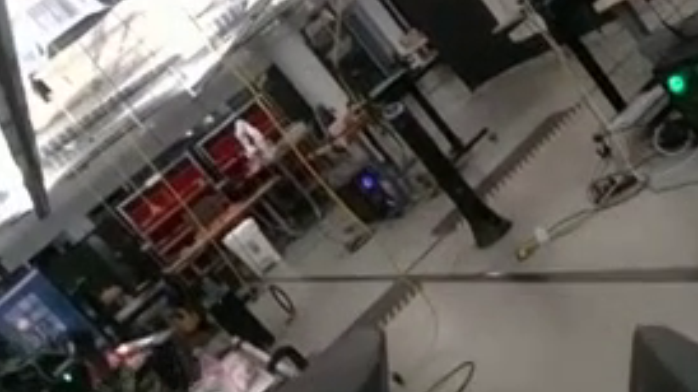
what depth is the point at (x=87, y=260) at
Roughly 5.38 metres from the viewpoint.

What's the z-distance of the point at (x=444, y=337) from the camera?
The depth is 4.06 metres.

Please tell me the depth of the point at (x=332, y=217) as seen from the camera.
It's roughly 5.98 metres from the lens.

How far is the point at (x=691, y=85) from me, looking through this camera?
Close to 3.46 metres.

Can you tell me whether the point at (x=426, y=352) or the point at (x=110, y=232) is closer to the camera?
Closer: the point at (x=426, y=352)

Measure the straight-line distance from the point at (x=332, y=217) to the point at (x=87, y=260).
About 1.65 metres apart.

